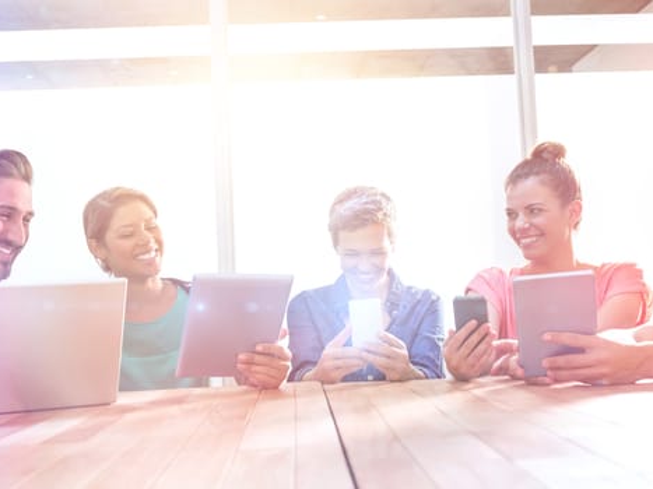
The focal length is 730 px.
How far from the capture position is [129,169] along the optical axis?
369cm

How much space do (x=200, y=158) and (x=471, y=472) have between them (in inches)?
120

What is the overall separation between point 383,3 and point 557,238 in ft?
6.37

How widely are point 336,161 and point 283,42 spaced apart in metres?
0.70

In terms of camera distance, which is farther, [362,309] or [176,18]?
[176,18]

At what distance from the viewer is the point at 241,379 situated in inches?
84.8

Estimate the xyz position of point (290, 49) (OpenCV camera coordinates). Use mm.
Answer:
(-193, -1036, 3858)

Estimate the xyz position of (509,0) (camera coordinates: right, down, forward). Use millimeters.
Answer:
(996, -1327, 3946)

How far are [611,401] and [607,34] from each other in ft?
10.0

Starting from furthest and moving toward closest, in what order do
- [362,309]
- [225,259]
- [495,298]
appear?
1. [225,259]
2. [495,298]
3. [362,309]

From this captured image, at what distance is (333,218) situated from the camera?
9.12 feet

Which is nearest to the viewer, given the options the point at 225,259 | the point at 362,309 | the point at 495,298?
the point at 362,309

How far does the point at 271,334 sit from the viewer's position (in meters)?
2.03

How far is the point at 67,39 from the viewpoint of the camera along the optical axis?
3834mm

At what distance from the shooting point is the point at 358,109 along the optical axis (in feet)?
12.7

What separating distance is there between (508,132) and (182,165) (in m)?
1.72

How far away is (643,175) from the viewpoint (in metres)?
4.01

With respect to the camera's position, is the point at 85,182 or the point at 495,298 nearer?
the point at 495,298

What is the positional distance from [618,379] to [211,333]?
1.02 metres

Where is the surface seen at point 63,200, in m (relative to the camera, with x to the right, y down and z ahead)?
(-1.34, -0.22, 3.69)

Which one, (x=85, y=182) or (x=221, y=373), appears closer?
(x=221, y=373)

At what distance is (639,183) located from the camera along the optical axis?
4011 mm

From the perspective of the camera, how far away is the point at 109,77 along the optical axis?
380 cm
